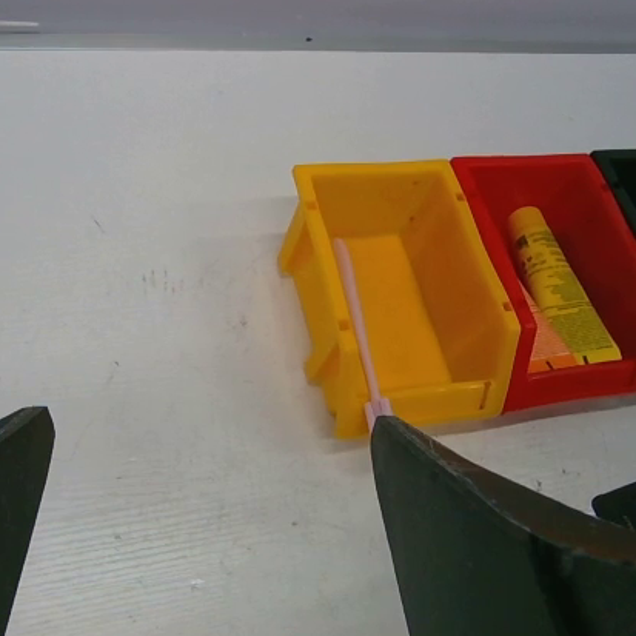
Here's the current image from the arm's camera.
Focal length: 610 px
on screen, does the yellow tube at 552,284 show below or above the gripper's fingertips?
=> above
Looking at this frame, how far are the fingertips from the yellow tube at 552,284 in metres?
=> 0.394 metres
